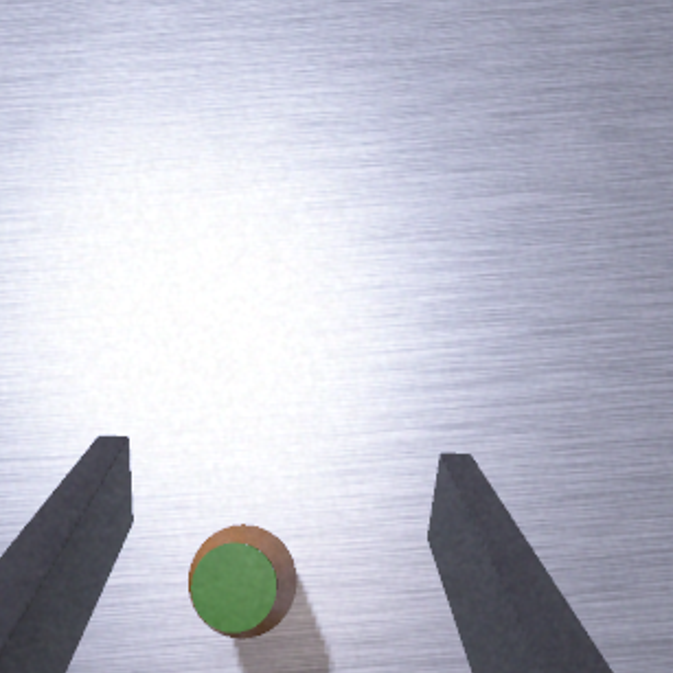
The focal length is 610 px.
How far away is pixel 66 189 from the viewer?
0.411m

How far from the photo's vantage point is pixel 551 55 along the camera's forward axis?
478 mm

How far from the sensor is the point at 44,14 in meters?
0.458

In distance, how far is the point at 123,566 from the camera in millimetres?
333

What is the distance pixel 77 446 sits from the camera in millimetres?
354

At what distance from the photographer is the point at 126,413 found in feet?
1.191

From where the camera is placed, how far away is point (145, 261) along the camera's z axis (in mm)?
398

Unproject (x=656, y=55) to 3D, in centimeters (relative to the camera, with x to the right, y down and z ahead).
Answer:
(22.9, -20.0, 48.4)

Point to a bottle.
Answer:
(242, 582)

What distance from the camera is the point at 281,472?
1.179 ft
